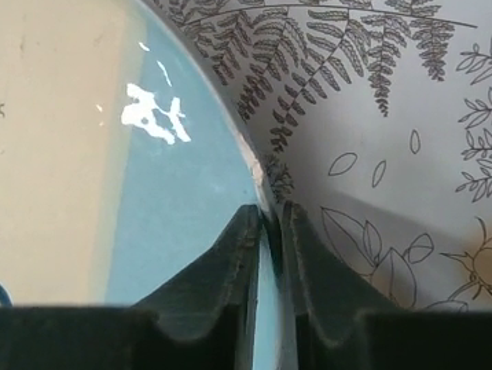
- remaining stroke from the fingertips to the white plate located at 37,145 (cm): 3.3
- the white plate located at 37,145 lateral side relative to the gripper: left
